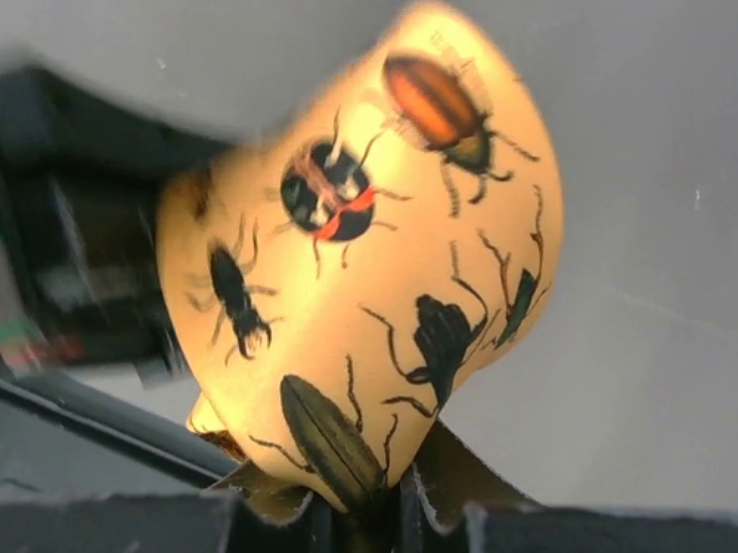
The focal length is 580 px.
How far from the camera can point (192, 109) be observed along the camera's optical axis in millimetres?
346

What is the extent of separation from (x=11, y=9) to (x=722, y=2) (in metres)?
0.399

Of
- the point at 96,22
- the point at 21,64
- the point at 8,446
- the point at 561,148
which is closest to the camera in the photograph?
the point at 21,64

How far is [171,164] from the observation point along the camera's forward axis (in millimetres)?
149

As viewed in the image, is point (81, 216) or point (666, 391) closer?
point (81, 216)

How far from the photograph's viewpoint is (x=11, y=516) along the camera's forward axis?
0.108 ft

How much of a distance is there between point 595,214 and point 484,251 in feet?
0.752

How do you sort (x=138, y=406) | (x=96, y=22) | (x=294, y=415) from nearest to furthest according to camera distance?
(x=294, y=415)
(x=96, y=22)
(x=138, y=406)

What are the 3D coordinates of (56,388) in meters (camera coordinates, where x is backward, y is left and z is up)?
(-0.421, 0.226, -0.082)

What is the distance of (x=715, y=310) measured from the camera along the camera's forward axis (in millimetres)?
291

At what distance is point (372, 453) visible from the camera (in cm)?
8.6

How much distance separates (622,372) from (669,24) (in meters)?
0.177

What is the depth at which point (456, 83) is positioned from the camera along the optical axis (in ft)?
0.303

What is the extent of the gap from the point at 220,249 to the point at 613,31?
0.257 metres

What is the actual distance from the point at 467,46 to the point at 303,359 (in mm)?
56

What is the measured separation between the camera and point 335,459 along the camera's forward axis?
0.084 m

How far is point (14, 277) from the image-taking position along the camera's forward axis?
0.119 meters

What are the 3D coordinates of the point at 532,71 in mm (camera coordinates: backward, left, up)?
(-294, -83, 104)

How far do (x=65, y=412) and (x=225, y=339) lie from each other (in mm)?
394

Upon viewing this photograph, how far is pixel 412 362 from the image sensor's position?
0.294 feet

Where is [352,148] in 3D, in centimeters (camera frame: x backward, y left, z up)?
(-9.4, 0.3, 2.0)

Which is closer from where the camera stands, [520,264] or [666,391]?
[520,264]

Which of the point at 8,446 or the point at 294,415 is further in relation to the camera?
the point at 8,446
